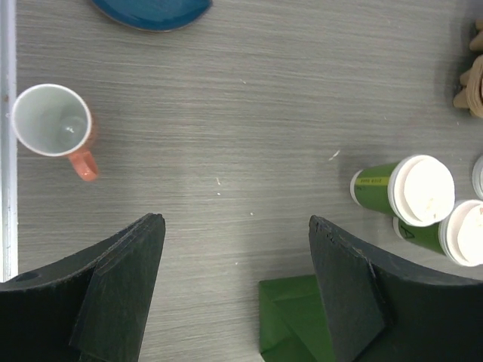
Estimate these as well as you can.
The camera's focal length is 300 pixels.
| width of the cup near 411,188 in scene | 8.1 cm |
| more distant of the green paper near 294,329 / the white lid near 430,184 | The white lid |
| estimated depth of the cup near 411,188 | 35.2 cm |
